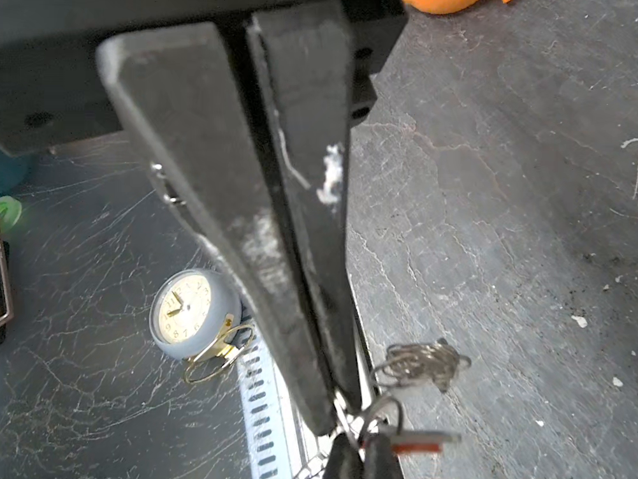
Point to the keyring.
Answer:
[385,411]

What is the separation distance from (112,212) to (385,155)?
36.8 centimetres

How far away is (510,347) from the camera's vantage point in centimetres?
38.0

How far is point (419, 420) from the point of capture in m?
0.387

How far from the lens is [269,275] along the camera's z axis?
83 mm

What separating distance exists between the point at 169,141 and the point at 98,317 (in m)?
0.531

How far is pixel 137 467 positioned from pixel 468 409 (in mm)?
326

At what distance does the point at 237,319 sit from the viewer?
461 millimetres

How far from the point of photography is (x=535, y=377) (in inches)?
14.36

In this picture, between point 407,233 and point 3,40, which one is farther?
point 407,233

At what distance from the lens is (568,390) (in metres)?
0.352

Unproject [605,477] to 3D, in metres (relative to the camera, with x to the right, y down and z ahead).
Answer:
(0.226, 0.174, 0.326)

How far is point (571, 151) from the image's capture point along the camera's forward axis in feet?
1.376

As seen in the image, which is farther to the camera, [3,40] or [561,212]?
[561,212]

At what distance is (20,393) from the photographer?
54.0 cm

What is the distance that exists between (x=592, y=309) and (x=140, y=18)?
414mm

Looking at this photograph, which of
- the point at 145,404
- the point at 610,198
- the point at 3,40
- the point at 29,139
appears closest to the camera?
the point at 3,40

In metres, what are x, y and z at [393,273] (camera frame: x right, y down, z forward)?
(0.079, 0.032, 0.442)
